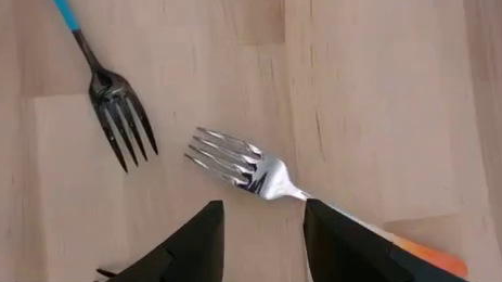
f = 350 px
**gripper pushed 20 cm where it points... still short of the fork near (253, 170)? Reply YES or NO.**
NO

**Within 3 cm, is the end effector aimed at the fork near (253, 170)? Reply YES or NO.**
YES

